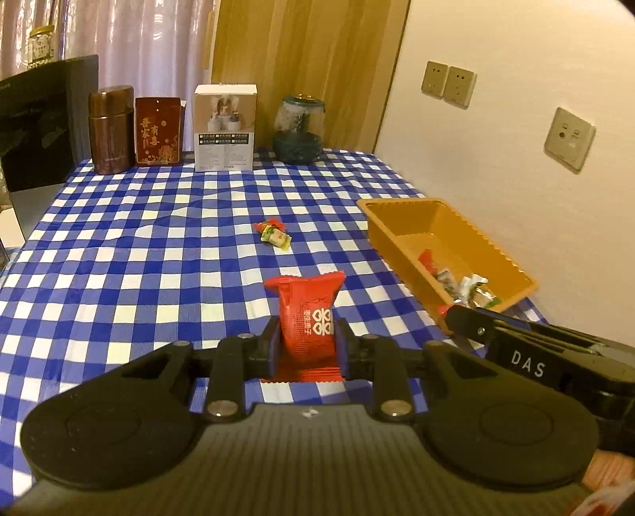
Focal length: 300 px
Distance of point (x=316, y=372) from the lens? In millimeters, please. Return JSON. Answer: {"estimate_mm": 138}
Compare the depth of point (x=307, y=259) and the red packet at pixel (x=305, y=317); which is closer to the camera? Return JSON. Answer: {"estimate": "red packet at pixel (x=305, y=317)"}
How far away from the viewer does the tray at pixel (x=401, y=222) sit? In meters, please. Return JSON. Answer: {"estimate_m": 0.516}
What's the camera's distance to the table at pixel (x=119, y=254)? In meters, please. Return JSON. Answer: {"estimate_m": 0.372}
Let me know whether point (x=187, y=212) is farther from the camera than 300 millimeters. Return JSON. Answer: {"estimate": true}
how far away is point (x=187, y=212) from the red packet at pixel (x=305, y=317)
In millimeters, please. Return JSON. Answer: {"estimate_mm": 411}
